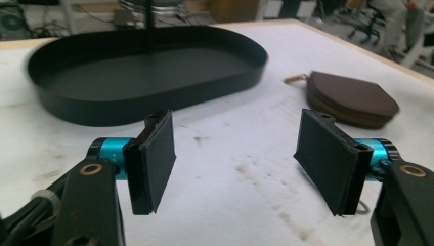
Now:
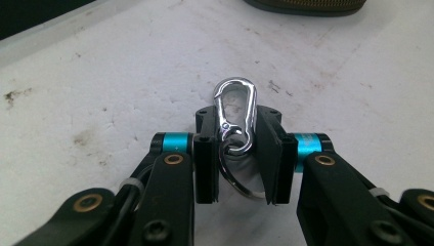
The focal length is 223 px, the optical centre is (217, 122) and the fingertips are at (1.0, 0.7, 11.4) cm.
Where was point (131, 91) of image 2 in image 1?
[261, 149]
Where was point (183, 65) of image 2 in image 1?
[287, 141]
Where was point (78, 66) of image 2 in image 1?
[229, 130]
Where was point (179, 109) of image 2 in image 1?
[289, 164]
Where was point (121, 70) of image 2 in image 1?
[253, 137]
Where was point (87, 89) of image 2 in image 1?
[237, 143]
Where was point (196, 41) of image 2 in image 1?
[291, 129]
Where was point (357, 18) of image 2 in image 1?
[381, 133]
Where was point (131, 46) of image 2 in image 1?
[255, 125]
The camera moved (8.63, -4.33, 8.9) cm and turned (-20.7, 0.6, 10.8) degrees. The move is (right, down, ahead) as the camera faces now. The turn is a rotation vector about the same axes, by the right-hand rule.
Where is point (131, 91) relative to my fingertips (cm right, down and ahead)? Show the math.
Match in image 1: (261, 149)
Lens distortion: small
Corrected for the turn = (261, 149) rotated by (20.7, -0.6, -10.8) degrees = (256, 59)
Shift in x = 256 - 131 = 125 px
Pixels from centre = 256 - 217 = 39 px
Depth = (focal length × move right - pixels from centre × move ahead) / shift = (223 × 8.63 - 39 × 8.9) / 125 = (1924.49 - 347.1) / 125 = 1577.39 / 125 = 12.6 cm
Right of the camera = (x - centre x) × depth / focal length = (131 - 217) × 12.6 / 223 = -4.9 cm
Down from the camera = (y - centre y) × depth / focal length = (91 - 122) × 12.6 / 223 = -1.8 cm
From the fingertips = (right, down, depth) - fingertips = (-4.9, -1.8, 12.6) - (1.0, 0.7, 11.4) = (-5.9, -2.5, 1.2) cm
Between the fingers? no
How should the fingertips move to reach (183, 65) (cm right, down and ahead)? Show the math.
Match in image 1: (287, 141)
Lens distortion: small
Corrected for the turn = (287, 141) rotated by (20.7, -0.6, -10.8) degrees = (282, 45)
Shift in x = 282 - 183 = 99 px
Pixels from centre = 282 - 217 = 65 px
Depth = (focal length × move right - pixels from centre × move ahead) / shift = (223 × 8.63 - 65 × 8.9) / 99 = (1924.49 - 578.5) / 99 = 1345.99 / 99 = 13.6 cm
Right of the camera = (x - centre x) × depth / focal length = (183 - 217) × 13.6 / 223 = -2.1 cm
Down from the camera = (y - centre y) × depth / focal length = (65 - 122) × 13.6 / 223 = -3.5 cm
From the fingertips = (right, down, depth) - fingertips = (-2.1, -3.5, 13.6) - (1.0, 0.7, 11.4) = (-3.1, -4.2, 2.2) cm
Between the fingers? no
